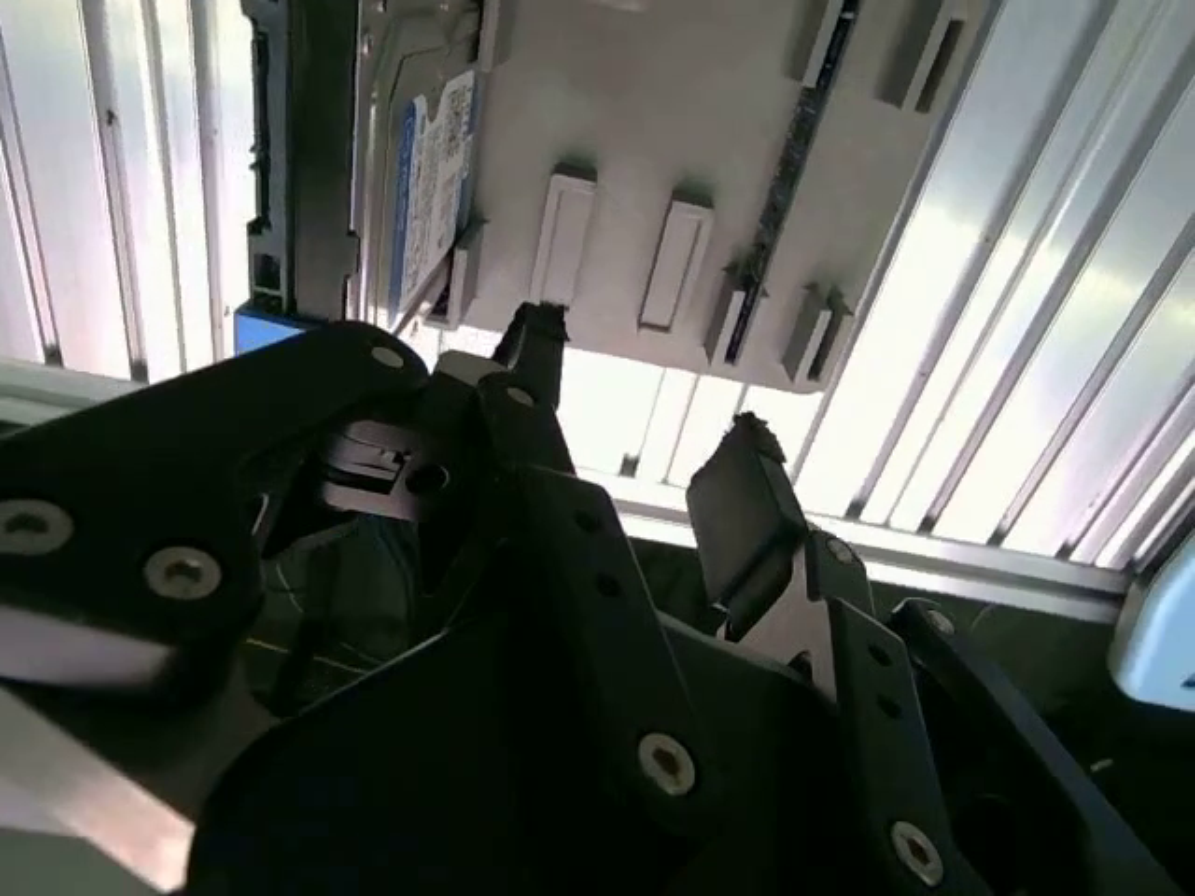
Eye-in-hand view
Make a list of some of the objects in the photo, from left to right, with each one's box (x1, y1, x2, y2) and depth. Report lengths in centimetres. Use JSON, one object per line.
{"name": "black plastic part", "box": [243, 0, 358, 321], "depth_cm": 15.9}
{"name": "black plastic part", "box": [717, 0, 859, 364], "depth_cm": 26.0}

